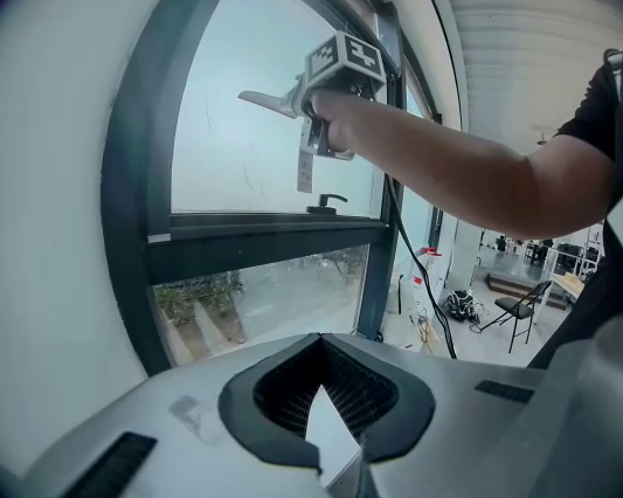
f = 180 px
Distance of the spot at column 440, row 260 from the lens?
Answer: 1.37 metres.
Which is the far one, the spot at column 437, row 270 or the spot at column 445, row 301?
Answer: The spot at column 445, row 301.
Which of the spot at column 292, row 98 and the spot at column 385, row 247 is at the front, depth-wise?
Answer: The spot at column 292, row 98.
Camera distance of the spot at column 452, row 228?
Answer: 2.51 metres.
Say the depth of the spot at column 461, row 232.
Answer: 2.43 metres.
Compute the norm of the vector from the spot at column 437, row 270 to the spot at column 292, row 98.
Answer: 1.70 metres.
